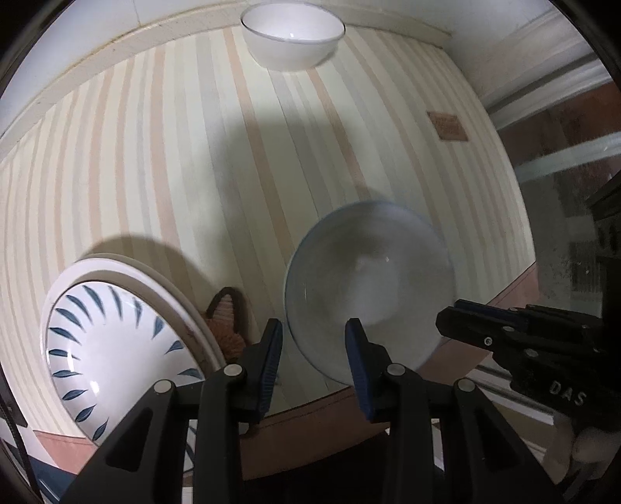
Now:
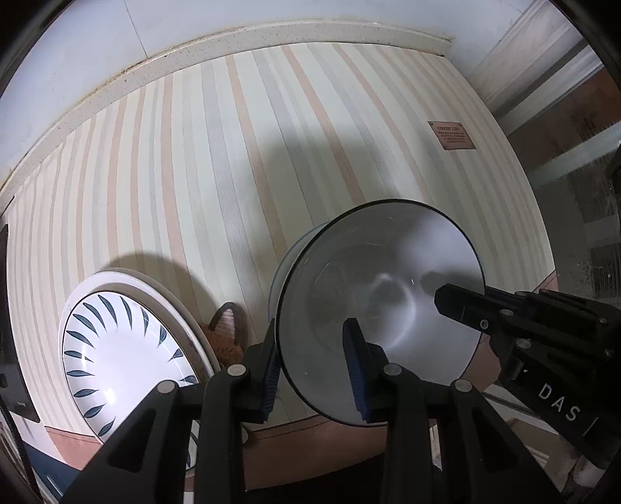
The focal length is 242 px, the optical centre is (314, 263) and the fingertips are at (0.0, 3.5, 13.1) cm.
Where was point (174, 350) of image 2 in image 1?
[171, 342]
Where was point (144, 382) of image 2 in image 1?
[139, 376]
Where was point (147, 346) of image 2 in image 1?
[141, 338]
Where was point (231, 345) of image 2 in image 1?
[230, 332]
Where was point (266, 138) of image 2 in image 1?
[266, 113]
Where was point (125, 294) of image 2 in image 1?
[113, 282]
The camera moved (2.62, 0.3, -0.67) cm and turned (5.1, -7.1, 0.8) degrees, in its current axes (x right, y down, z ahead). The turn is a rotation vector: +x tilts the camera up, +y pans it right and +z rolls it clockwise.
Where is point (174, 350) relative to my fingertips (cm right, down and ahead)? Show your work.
Same point in image 1: (171, 342)
Lens distortion: too large to triangulate
Estimated depth ≈ 15.5 cm
Right of the camera ≈ -10.8 cm
Down from the camera ≈ 6.7 cm
Offset = (right, down, depth) − fingertips = (-10.8, 6.7, 15.5) − (0.0, 3.5, 13.1) = (-10.8, 3.2, 2.4) cm
Would closing now pinch that exact spot? no
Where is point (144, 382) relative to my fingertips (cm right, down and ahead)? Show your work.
Same point in image 1: (139, 376)
Lens distortion: too large to triangulate
Estimated depth ≈ 16.1 cm
Right of the camera ≈ -15.5 cm
Down from the camera ≈ 10.9 cm
Offset = (right, down, depth) − fingertips = (-15.5, 10.9, 16.1) − (0.0, 3.5, 13.1) = (-15.5, 7.4, 3.0) cm
Would closing now pinch that exact spot? no
